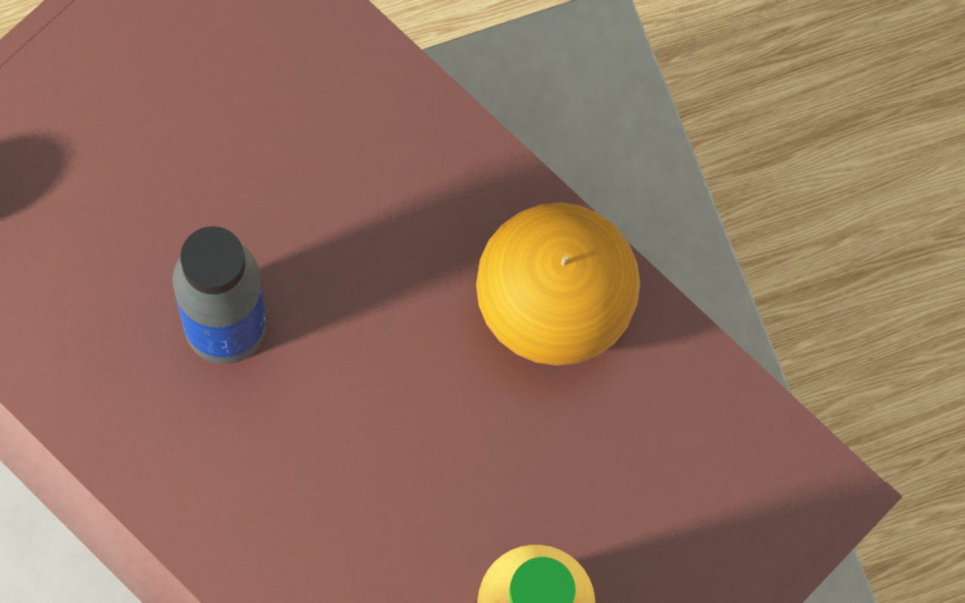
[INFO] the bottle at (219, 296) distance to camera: 1.22 m
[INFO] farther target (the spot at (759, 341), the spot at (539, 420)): the spot at (759, 341)
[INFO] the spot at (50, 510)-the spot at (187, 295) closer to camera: the spot at (187, 295)
